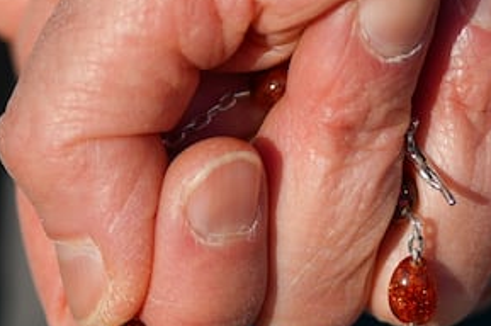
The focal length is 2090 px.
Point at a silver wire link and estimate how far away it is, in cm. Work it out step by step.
Location: (425, 165)
Edge pixels: (406, 131), (449, 204)
Apparent size = √((449 − 406)² + (204 − 131)²) = 85 px
Actual size ≈ 1.2 cm
Distance from the camera = focal length × actual size / apparent size = 2090 × 1.2 / 85 = 29.5 cm
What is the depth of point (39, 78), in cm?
27.4
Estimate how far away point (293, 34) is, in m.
0.277
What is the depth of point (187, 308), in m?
0.282
